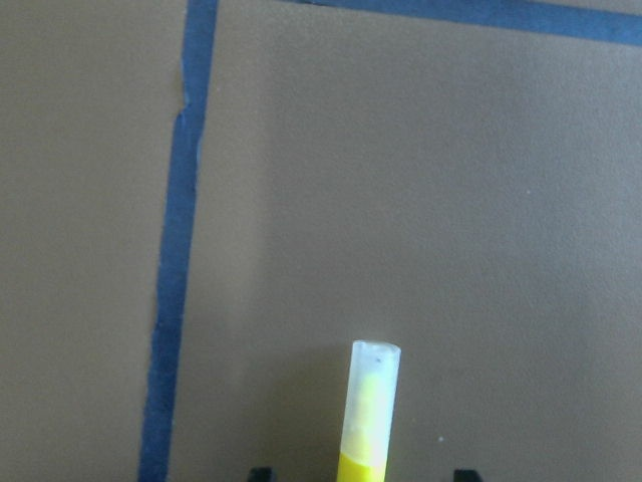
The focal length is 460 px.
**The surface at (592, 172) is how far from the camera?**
15.9 centimeters.

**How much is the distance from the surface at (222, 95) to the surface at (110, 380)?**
10.3 centimeters.

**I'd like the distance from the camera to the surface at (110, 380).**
15.6 centimeters.

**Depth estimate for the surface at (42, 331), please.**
15.5 centimeters.

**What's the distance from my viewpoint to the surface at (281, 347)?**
15.8 centimeters.

